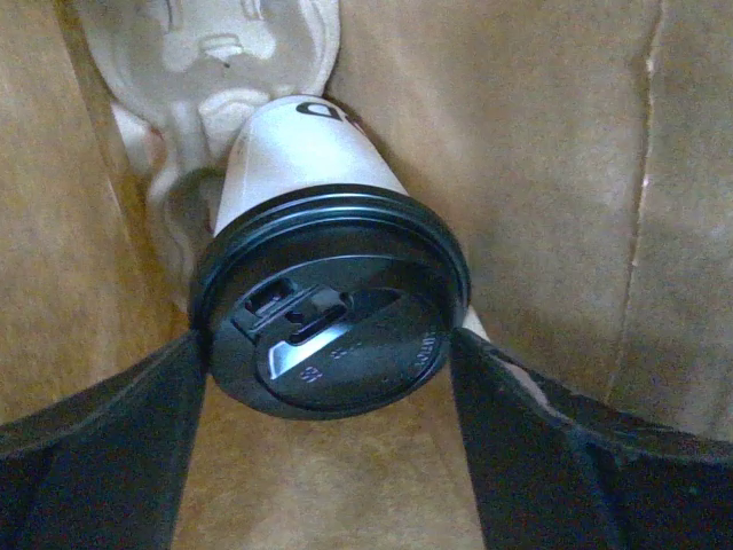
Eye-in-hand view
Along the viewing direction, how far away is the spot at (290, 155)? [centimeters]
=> 17.4 cm
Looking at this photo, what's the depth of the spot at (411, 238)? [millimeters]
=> 141 mm
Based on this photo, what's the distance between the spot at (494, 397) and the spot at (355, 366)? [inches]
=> 2.0 in
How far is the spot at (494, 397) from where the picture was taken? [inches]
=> 4.4 in
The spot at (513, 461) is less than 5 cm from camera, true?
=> Nope
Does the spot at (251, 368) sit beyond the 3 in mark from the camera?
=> Yep
